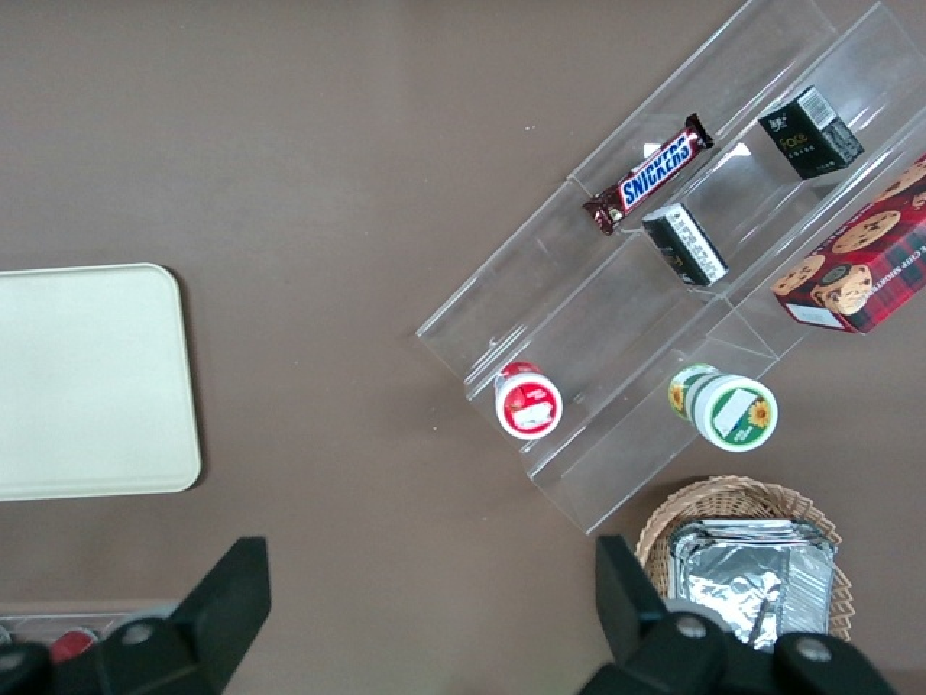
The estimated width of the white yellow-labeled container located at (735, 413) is 1.9 in.
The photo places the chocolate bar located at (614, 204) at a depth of 20.0 in.
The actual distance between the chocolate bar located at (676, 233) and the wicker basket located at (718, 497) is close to 13.6 in.
